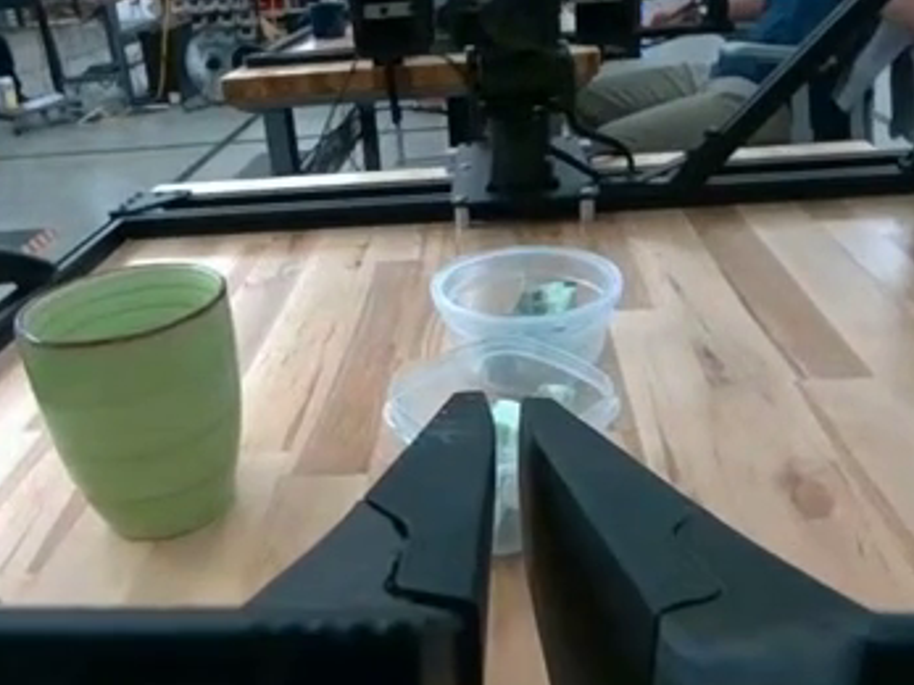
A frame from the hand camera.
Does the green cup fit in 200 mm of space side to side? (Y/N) Y
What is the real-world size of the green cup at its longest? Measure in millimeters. ~121 mm
